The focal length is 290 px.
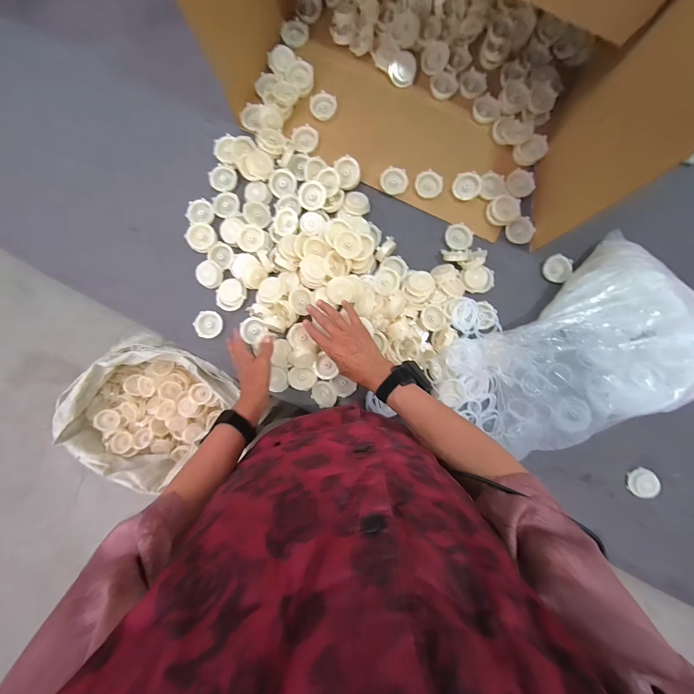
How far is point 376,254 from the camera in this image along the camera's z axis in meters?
0.62

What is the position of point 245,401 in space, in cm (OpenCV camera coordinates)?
(-16.6, 8.9, 48.0)

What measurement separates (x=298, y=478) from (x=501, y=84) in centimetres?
88.0

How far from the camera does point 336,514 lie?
0.697 ft

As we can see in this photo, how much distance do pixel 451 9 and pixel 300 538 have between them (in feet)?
3.19

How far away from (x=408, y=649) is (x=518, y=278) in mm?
727

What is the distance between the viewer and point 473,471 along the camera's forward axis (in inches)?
14.18

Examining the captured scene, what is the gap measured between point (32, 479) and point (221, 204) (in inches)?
62.07

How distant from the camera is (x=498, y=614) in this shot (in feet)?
0.56

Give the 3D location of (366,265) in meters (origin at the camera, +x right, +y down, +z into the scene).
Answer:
(0.040, -0.172, 0.618)

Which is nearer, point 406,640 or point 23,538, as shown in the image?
point 406,640

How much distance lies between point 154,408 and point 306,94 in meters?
0.87

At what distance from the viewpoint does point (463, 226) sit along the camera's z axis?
64.3 centimetres

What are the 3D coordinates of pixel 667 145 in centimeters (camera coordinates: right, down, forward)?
(39.2, -24.6, 36.0)

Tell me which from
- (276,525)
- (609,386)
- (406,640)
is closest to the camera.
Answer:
(406,640)

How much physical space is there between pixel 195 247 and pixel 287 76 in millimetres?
425

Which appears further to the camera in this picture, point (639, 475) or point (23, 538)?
point (23, 538)

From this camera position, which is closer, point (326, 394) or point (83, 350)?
point (326, 394)

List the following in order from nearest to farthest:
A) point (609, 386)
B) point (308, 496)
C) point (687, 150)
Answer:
point (308, 496), point (687, 150), point (609, 386)

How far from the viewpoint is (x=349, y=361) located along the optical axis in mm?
496

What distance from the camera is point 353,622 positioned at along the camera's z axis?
5.71 inches

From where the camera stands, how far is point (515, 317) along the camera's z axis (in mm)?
681

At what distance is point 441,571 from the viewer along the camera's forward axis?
18.2 centimetres
